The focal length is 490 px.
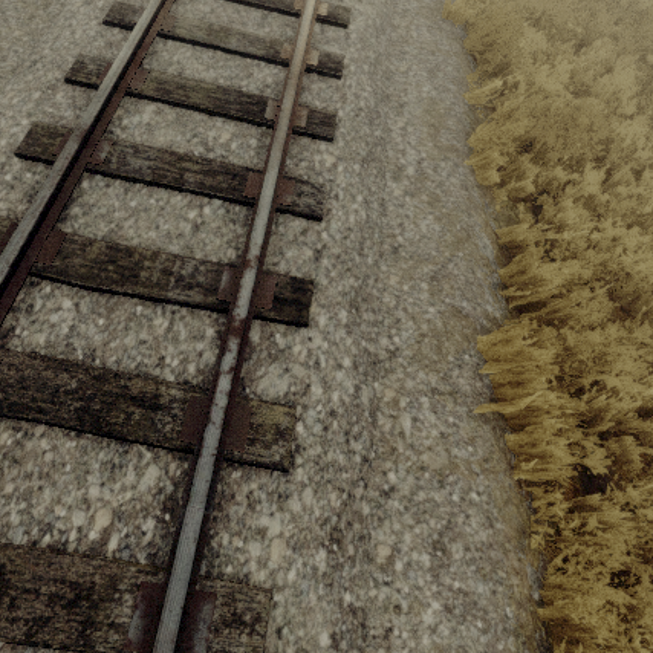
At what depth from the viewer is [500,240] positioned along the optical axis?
4908 mm

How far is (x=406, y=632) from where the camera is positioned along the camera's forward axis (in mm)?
2953

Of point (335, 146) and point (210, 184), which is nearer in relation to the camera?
point (210, 184)

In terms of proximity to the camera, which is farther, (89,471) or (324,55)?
(324,55)

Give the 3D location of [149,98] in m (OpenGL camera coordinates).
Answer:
(-1.63, 2.09, -4.18)

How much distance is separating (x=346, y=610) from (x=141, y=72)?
455 centimetres

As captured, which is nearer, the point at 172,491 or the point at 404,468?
the point at 172,491

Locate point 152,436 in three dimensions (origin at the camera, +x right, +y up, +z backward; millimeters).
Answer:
(-1034, -634, -2884)

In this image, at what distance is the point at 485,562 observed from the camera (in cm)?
324

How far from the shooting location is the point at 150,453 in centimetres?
290

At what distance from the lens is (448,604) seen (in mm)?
3065

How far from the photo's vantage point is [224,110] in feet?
14.0

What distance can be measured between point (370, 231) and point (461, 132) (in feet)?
6.50

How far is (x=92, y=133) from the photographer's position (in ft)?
12.4

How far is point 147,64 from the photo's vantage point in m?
4.42

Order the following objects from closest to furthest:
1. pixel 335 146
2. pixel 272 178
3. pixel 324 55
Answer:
pixel 272 178 < pixel 335 146 < pixel 324 55

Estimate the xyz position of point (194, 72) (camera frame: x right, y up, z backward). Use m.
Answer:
(-1.30, 2.51, -4.52)

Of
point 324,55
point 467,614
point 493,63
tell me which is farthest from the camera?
point 493,63

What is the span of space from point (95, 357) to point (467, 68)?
18.4 feet

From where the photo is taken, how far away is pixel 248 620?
2.61 metres

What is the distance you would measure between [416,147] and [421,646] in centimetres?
411

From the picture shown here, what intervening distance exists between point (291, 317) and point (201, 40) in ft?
10.8

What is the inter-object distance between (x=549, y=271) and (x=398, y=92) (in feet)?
8.28
